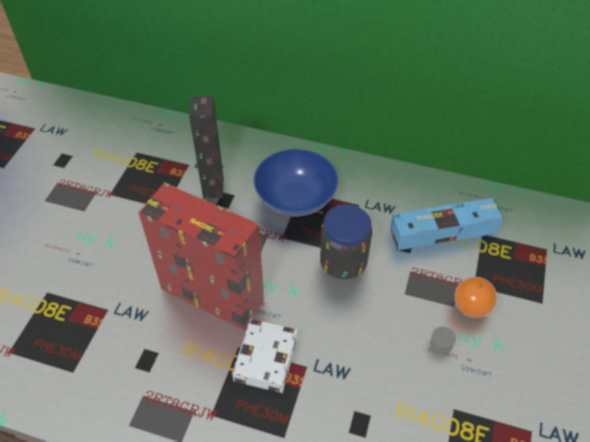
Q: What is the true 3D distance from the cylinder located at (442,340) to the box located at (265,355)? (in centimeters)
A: 26.2cm
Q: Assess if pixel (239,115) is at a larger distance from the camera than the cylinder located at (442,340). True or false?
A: true
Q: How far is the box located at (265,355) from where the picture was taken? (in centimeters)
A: 93.2cm
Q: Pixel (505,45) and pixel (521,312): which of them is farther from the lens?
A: pixel (505,45)
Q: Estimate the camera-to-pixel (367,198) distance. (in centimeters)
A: 115.3cm
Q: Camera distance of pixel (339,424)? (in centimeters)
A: 89.8cm
